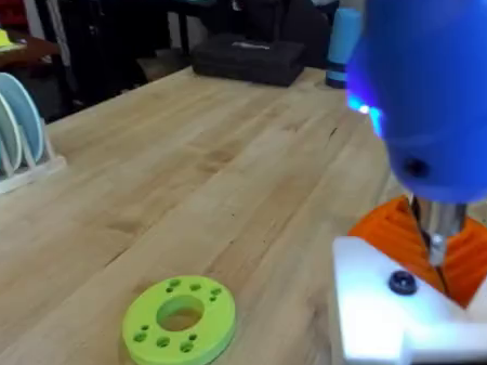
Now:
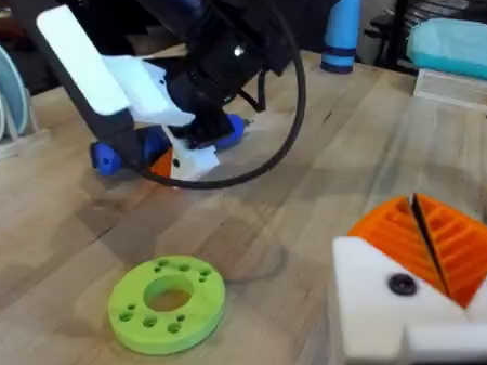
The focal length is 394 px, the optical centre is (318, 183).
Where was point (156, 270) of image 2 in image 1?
[168, 290]
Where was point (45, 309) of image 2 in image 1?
[63, 332]
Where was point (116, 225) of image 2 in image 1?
[129, 248]
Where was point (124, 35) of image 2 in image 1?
[136, 59]
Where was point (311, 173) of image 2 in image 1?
[318, 189]
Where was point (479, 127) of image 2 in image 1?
out of view
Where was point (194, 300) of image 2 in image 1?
[205, 319]
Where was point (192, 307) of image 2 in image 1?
[203, 326]
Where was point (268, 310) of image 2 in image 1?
[279, 327]
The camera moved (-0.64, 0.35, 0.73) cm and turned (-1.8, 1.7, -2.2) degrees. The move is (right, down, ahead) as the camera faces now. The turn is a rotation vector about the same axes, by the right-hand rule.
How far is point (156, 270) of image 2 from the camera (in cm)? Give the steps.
Same point in image 1: (168, 290)
Lens distortion: small
With the camera's turn undone = (168, 290) rotated by (1.8, -1.7, 2.2) degrees = (152, 272)
Disparity in x = 152 - 156 = -4 px, too small to triangulate
Depth by eye ≈ 34.3 cm
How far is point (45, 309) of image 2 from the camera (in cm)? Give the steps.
Same point in image 1: (63, 332)
Lens distortion: small
With the camera's turn undone = (63, 332) rotated by (1.8, -1.7, 2.2) degrees = (44, 311)
Disparity in y = 311 - 309 = 2 px, too small to triangulate
Depth by eye ≈ 31.8 cm
